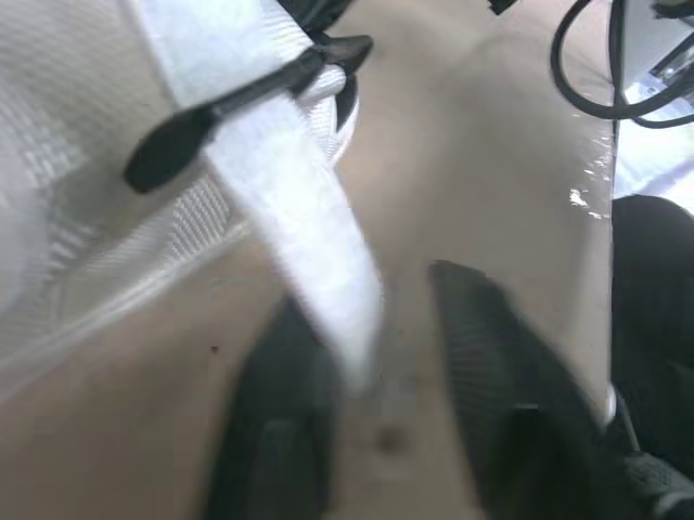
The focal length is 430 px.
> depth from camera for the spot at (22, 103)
From where the picture was taken, the spot at (22, 103) is about 6.1 centimetres away.
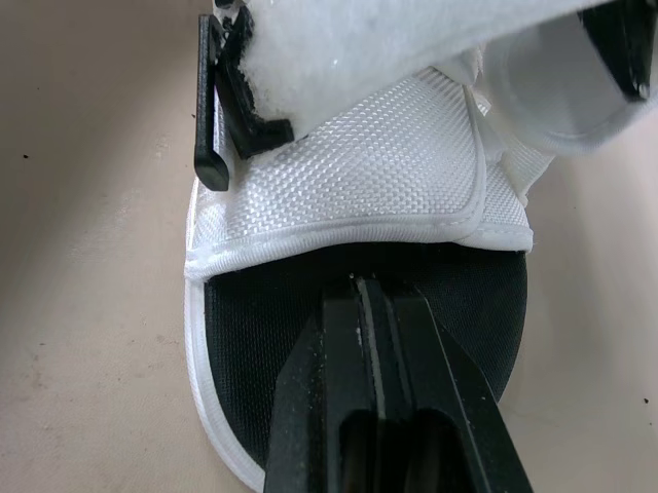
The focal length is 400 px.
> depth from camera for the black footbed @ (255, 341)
From where the picture was taken, the black footbed @ (255, 341) is about 8.8 centimetres away.
